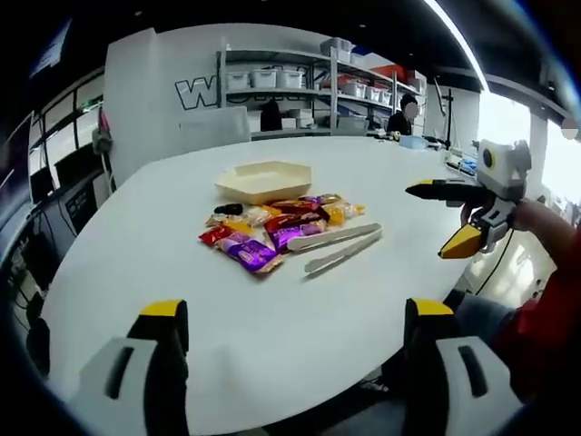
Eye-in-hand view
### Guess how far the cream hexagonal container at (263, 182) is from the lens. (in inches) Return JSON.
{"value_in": 17.4}

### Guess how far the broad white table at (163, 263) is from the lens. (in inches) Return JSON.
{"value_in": 8.2}

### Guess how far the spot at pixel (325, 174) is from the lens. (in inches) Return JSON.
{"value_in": 19.8}

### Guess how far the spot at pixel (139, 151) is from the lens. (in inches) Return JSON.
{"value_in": 67.6}

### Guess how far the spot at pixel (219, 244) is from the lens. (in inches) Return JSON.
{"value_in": 9.1}

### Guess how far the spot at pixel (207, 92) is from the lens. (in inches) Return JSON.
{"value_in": 78.3}

